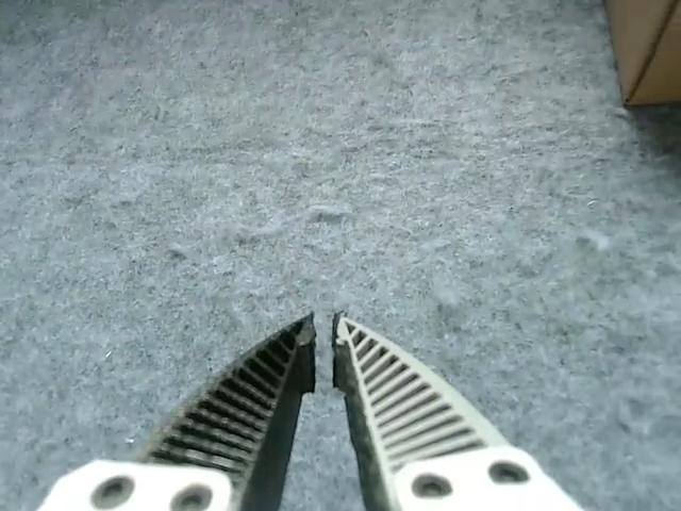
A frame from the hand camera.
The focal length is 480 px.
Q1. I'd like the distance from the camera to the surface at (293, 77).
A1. 22.2 cm

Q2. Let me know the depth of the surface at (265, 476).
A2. 8.8 cm

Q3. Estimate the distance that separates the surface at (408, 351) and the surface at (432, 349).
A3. 0.8 cm

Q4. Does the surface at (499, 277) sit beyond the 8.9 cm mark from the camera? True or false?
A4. True

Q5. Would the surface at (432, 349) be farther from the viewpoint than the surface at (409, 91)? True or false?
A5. False

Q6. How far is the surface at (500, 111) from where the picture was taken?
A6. 18.9 cm

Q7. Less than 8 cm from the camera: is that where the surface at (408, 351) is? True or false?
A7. False

